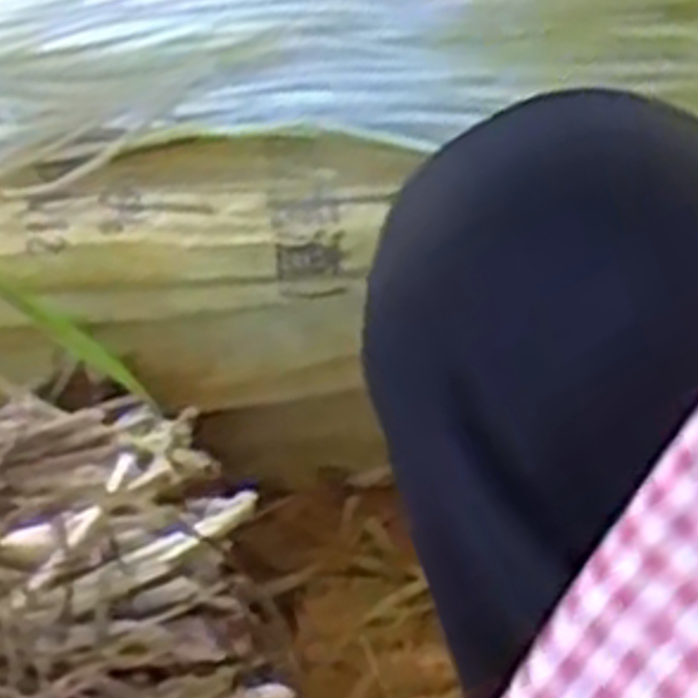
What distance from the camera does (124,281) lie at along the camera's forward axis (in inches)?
29.48

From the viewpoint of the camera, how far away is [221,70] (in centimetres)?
82.1

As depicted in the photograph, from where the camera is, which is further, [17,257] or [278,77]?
[278,77]

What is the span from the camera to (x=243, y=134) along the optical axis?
2.686 ft

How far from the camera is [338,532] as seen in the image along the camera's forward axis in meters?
0.81

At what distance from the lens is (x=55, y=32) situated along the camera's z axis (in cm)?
80.5

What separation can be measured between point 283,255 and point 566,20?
7.65 inches

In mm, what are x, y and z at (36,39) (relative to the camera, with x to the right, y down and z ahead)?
(-152, -151, 803)

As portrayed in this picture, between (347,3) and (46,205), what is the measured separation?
0.18 m

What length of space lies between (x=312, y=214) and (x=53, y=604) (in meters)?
0.27

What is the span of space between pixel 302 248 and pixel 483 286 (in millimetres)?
369

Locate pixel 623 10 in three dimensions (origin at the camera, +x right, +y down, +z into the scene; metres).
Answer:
(0.135, -0.166, 0.815)

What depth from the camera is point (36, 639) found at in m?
0.54

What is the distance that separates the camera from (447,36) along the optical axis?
82.1 cm

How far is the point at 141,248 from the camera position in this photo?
741mm

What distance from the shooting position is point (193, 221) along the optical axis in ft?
2.46

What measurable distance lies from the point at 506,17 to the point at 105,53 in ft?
0.65

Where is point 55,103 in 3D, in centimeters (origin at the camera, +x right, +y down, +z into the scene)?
(-14.3, -11.9, 80.2)

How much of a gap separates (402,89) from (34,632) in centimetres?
38.4
